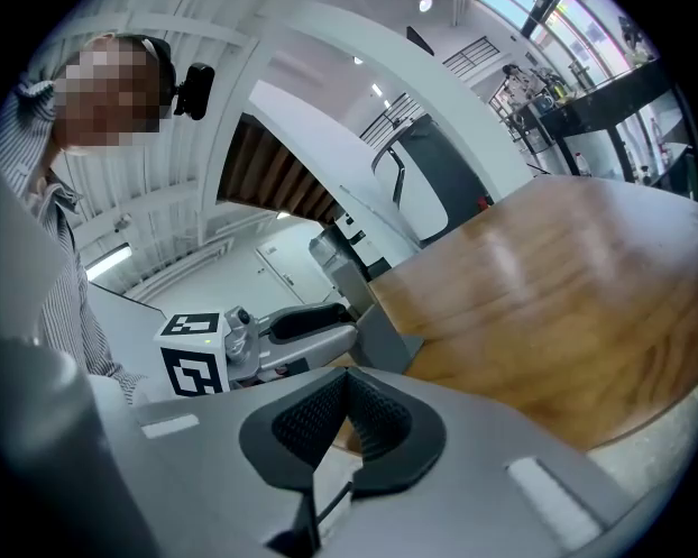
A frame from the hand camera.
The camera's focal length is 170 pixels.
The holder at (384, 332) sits 0.20 m from the camera.
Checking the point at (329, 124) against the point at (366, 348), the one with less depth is the point at (366, 348).
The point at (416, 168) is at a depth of 1.06 m.
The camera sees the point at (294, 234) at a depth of 4.24 m.
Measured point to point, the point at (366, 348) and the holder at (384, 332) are 0.03 m apart.
